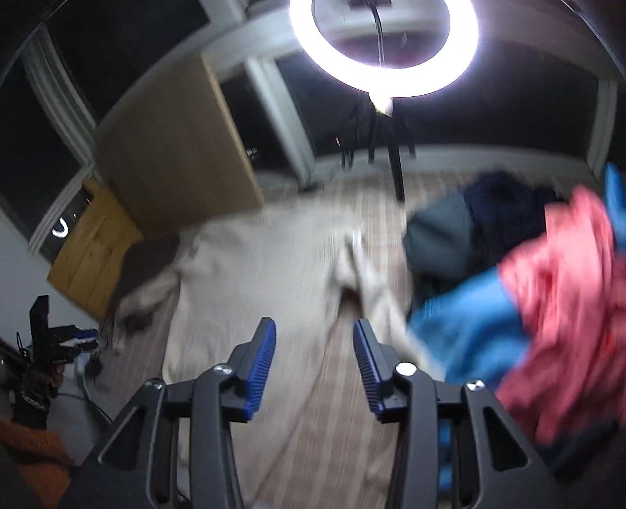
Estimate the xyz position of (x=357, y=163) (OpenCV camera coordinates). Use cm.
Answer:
(12.0, -25.7, 58.5)

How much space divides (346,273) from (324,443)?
0.881 feet

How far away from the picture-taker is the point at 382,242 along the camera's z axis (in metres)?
0.416

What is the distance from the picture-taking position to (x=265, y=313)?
0.410 metres

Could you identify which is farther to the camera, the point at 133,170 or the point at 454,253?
the point at 133,170

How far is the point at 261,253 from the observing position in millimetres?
502

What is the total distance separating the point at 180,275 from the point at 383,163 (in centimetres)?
59.0

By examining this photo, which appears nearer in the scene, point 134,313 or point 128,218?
point 134,313

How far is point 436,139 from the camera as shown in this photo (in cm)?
49.6

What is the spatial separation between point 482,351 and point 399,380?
172mm

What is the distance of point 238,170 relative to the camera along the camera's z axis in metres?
0.529

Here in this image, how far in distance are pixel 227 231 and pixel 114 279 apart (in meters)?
0.554

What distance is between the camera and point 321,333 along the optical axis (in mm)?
356

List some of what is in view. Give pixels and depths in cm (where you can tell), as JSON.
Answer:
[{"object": "wooden panel", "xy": [176, 156], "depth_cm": 51.2}, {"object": "ring light", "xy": [385, 47]}, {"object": "cream sweater", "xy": [266, 274], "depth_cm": 46.2}, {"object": "checked rug", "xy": [371, 188], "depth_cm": 50.9}]

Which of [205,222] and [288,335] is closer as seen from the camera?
[288,335]

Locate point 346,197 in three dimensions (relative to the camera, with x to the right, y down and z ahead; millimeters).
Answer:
(75, -143, 518)

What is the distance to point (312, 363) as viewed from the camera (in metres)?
0.331

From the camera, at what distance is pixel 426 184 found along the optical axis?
0.464 m
